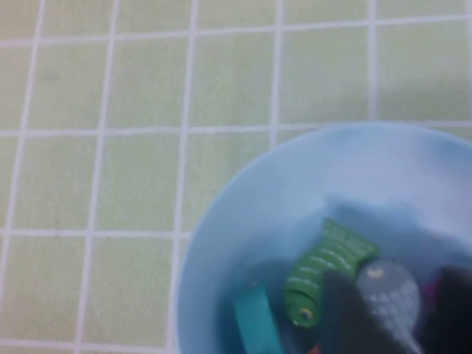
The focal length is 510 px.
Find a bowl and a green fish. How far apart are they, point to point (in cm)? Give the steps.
Bowl: pixel (252, 193), depth ≈ 19.3 cm
Green fish: pixel (315, 269), depth ≈ 19.4 cm
Offset in the image plane ≈ 3.8 cm
Depth offset = 19.4 − 19.3 = 0.1 cm
Straight-line distance = √(offset in the image plane² + depth offset²) = √(3.8² + 0.1²) = 3.8 cm
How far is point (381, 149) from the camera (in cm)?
18.4
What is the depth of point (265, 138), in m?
0.233
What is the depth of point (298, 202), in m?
0.204
